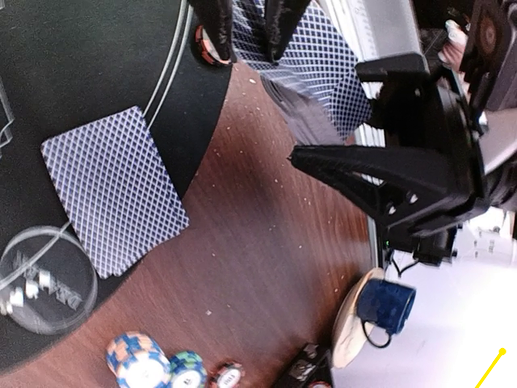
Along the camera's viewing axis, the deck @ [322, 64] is 119mm out.
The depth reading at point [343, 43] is 118mm.
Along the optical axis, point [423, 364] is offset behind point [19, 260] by 315mm.
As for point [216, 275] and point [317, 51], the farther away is point [216, 275].
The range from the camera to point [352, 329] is 442mm.
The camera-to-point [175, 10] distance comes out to 151mm.
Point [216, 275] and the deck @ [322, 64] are 171mm apart.
